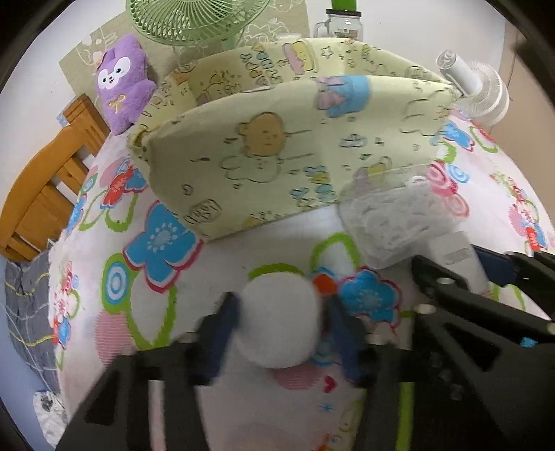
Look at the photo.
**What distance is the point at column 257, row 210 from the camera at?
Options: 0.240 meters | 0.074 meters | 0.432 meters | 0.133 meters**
0.133 meters

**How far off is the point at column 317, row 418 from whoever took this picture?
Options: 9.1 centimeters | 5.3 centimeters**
9.1 centimeters

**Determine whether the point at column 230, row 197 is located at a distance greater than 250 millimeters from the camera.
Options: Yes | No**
No

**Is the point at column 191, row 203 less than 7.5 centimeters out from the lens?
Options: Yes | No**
No

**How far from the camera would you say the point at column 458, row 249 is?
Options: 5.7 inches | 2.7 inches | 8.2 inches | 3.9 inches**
3.9 inches

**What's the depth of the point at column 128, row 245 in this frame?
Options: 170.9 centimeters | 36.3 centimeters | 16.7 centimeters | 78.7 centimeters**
16.7 centimeters

